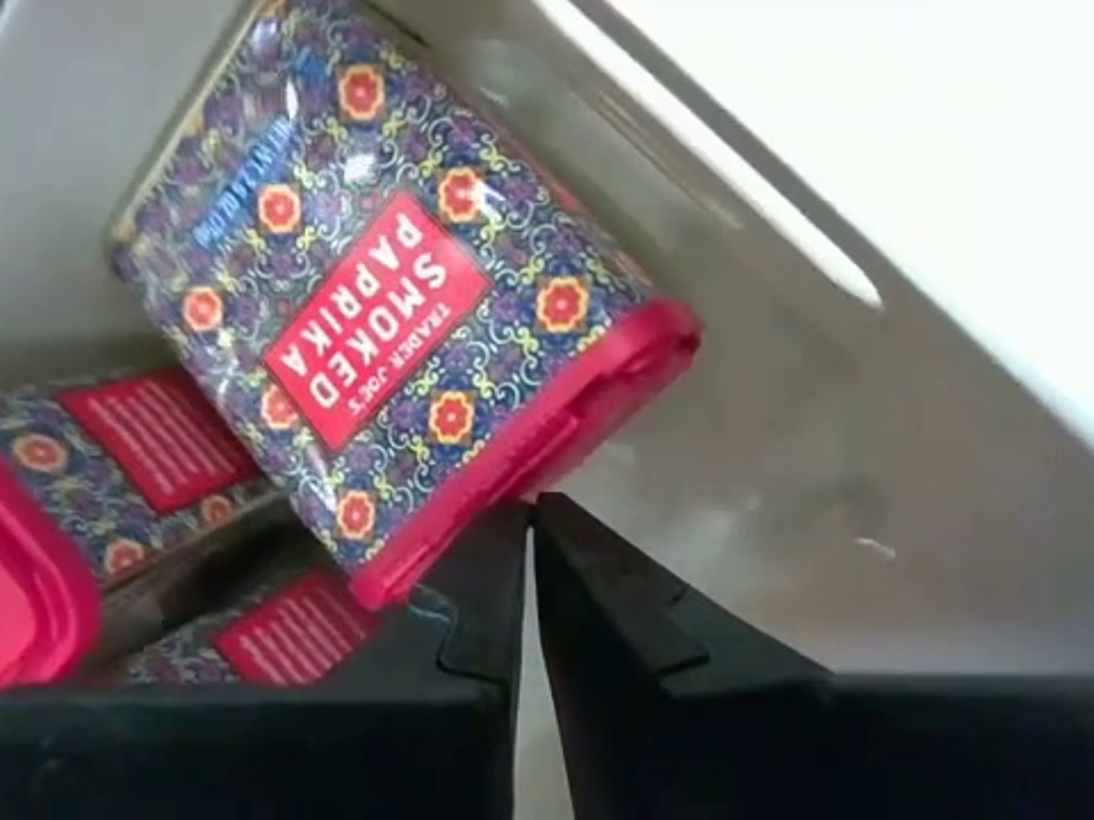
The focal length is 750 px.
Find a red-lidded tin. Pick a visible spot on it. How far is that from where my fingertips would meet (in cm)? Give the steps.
Where the fingertips would meet: pixel (540, 534), depth ~ 10.9 cm
Red-lidded tin: pixel (422, 331), depth ~ 11.0 cm
Forward = object depth - fingertip depth = 11.0 - 10.9 = 0.1 cm
Right of the fingertips ~ -1.7 cm
Down from the fingertips ~ -3.0 cm
Distance = sqrt(forward**2 + right**2 + down**2) = sqrt(0.1**2 + (-1.7)**2 + (-3.0)**2) = 3.4 cm
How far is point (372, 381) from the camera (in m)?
0.112
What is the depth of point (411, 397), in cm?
11.0
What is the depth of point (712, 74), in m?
0.154
